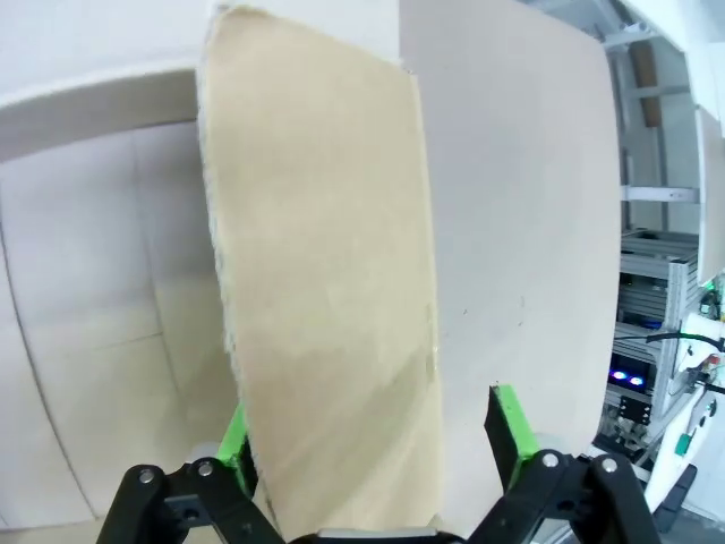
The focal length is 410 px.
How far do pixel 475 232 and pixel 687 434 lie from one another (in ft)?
5.677

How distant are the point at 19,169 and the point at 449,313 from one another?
13.03 inches

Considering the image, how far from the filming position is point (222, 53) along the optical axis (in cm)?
7.9

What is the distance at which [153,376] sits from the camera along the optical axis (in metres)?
0.230

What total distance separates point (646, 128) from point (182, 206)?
2.632 m

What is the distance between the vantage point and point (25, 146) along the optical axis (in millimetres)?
157

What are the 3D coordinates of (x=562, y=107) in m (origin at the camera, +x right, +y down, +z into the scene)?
(0.213, -0.186, 0.378)

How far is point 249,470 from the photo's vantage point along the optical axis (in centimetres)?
11.2

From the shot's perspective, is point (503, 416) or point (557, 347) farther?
point (557, 347)

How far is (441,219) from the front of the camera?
1.048 feet

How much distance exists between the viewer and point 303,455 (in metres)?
0.115

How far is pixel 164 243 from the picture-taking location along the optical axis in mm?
219

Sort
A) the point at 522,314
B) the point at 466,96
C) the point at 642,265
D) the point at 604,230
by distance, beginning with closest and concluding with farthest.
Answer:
the point at 466,96, the point at 522,314, the point at 604,230, the point at 642,265

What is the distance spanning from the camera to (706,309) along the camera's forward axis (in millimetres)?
1187

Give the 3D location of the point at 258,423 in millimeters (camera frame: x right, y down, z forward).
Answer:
(-27, 37, 99)

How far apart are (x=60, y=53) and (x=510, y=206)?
352 millimetres

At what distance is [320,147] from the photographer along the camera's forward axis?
11.3 cm

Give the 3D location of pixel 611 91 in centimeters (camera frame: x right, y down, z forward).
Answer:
(32.2, -24.6, 42.6)

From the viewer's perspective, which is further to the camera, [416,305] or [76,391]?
[76,391]

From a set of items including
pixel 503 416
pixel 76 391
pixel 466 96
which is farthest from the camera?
pixel 466 96

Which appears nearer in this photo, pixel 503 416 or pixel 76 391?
pixel 503 416

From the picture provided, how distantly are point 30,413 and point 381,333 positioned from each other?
0.232 meters

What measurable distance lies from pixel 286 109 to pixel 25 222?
0.631 feet
